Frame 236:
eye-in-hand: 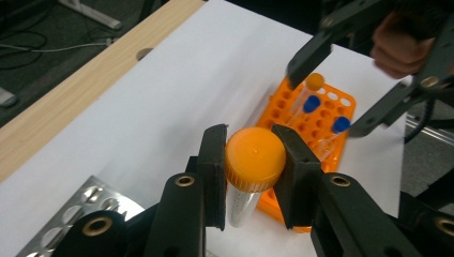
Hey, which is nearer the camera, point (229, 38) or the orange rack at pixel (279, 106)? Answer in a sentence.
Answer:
Checking point (229, 38) against the orange rack at pixel (279, 106), the one with less depth is the orange rack at pixel (279, 106).
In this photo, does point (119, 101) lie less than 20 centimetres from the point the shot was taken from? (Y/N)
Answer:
N.
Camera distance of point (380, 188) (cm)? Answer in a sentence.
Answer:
The camera sees point (380, 188) at a depth of 35.7 centimetres.
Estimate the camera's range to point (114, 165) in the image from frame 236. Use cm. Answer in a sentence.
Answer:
Point (114, 165) in the image from frame 236 lies at roughly 33.3 centimetres from the camera.
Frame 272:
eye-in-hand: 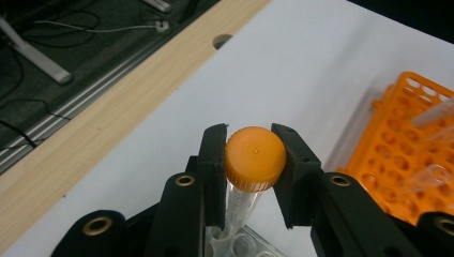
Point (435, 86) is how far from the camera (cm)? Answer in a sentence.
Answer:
The camera is separated from point (435, 86) by 32.1 centimetres.
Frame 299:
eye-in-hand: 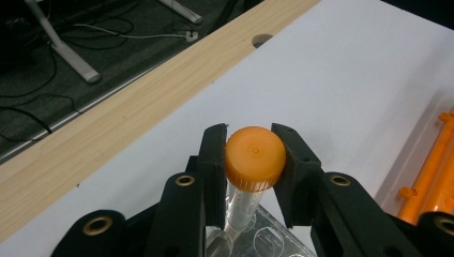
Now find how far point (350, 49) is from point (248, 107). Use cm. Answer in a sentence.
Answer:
Taking depth into account, point (248, 107) and point (350, 49) are 21.2 centimetres apart.
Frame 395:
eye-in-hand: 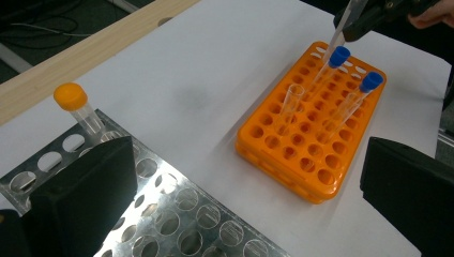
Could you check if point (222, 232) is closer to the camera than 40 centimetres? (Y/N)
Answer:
Y.
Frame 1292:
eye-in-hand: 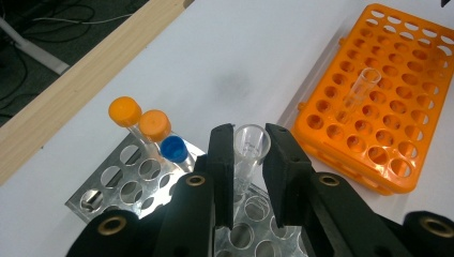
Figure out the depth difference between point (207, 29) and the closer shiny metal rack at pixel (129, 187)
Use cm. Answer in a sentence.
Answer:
Point (207, 29) sits deeper in the scene than the shiny metal rack at pixel (129, 187), by 18.3 centimetres.
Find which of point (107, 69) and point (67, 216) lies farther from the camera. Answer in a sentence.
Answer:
Between point (107, 69) and point (67, 216), the more distant from the lens is point (107, 69).
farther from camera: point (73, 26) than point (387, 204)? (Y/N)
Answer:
Y.
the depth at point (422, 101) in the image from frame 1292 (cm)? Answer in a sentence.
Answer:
The picture puts point (422, 101) in the image from frame 1292 at a depth of 25.7 centimetres.
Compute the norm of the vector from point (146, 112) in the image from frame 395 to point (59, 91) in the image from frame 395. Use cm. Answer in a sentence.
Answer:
In the real scene, point (146, 112) in the image from frame 395 and point (59, 91) in the image from frame 395 are separated by 15.1 centimetres, point to point.
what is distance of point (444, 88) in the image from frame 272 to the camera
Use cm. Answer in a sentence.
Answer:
The depth at point (444, 88) in the image from frame 272 is 31.8 centimetres.
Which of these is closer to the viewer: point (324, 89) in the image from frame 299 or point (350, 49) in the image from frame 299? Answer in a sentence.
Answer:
Of the two, point (324, 89) in the image from frame 299 and point (350, 49) in the image from frame 299, the one nearest the camera is point (324, 89) in the image from frame 299.
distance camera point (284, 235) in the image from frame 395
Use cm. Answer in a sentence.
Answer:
The depth at point (284, 235) in the image from frame 395 is 25.8 centimetres.
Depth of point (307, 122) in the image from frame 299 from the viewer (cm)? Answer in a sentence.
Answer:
The depth at point (307, 122) in the image from frame 299 is 29.3 centimetres.
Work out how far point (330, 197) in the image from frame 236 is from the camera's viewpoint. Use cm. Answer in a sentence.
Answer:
Point (330, 197) in the image from frame 236 sits 6.4 centimetres from the camera.
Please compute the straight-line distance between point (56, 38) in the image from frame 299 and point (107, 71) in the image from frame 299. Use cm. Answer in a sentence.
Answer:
Going straight from point (56, 38) in the image from frame 299 to point (107, 71) in the image from frame 299 covers 34.8 centimetres.
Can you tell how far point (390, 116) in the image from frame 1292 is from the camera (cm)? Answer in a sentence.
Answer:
Seen from the camera, point (390, 116) in the image from frame 1292 lies at a depth of 24.7 centimetres.
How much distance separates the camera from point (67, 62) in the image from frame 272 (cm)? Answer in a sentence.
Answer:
In camera coordinates, point (67, 62) in the image from frame 272 has a depth of 124.0 centimetres.
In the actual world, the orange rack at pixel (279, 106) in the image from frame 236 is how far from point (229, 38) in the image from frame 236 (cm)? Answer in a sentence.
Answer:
The segment joining the orange rack at pixel (279, 106) in the image from frame 236 and point (229, 38) in the image from frame 236 has a length of 22.2 centimetres.
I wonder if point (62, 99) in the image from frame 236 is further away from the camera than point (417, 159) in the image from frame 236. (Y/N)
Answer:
N.
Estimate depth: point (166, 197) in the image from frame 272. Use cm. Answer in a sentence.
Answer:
Point (166, 197) in the image from frame 272 sits 6.4 centimetres from the camera.
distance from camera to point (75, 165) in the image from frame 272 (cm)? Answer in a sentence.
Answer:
The distance between the lens and point (75, 165) in the image from frame 272 is 31.1 centimetres.
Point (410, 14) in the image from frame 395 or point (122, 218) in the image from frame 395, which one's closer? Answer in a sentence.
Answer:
Out of point (122, 218) in the image from frame 395 and point (410, 14) in the image from frame 395, closest to the camera is point (122, 218) in the image from frame 395.
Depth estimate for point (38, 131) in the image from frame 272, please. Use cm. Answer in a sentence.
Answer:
The camera's distance to point (38, 131) in the image from frame 272 comes out to 105.3 centimetres.
